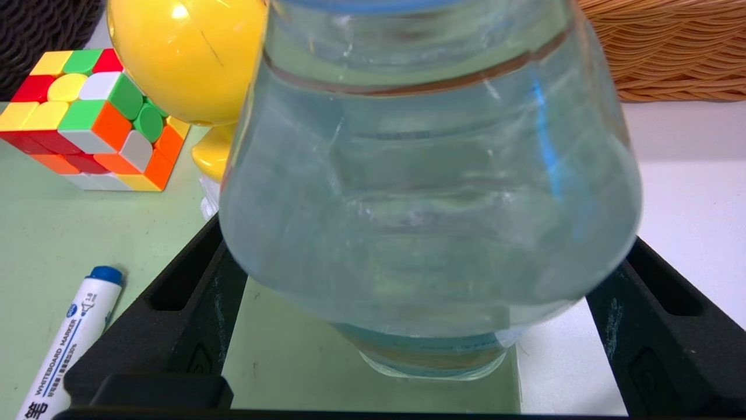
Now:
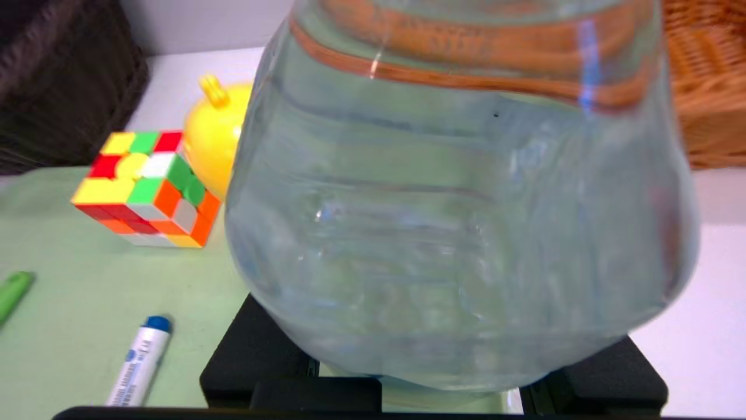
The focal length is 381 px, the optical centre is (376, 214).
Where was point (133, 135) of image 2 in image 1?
[69, 53]
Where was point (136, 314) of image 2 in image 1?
[81, 265]
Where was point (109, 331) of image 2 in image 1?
[50, 285]
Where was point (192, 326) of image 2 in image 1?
[148, 277]
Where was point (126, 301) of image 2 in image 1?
[71, 251]
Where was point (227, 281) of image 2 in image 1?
[189, 227]
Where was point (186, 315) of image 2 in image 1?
[141, 266]
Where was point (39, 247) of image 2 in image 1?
out of view
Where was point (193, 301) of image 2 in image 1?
[149, 250]
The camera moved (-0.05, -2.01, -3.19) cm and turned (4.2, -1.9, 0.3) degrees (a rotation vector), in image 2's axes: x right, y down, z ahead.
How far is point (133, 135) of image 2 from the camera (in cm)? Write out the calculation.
Match in image 1: (69, 53)
Lens distortion: small
With the camera's turn undone = (69, 53) rotated by (-4.2, 1.9, -0.3) degrees = (96, 90)
Shift in y = 90 - 135 = -45 px
Pixels from centre = 90 - 214 = -124 px
Depth = (focal length · move down - pixels from centre · move ahead) / shift = (381 · (-2.01) - (-124) · (-3.19)) / (-45) = (-765.81 - 395.56) / (-45) = -1161.37 / (-45) = 25.8 cm
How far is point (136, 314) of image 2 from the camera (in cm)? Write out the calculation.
Match in image 1: (81, 265)
Lens distortion: small
With the camera's turn undone = (81, 265) rotated by (-4.2, 1.9, -0.3) degrees = (98, 294)
Shift in x = 98 - 136 = -38 px
Pixels from centre = 98 - 376 = -278 px
Depth = (focal length · move right - pixels from centre · move ahead) / shift = (381 · (-0.05) - (-278) · (-3.19)) / (-38) = (-19.05 - 886.82) / (-38) = -905.87 / (-38) = 23.8 cm
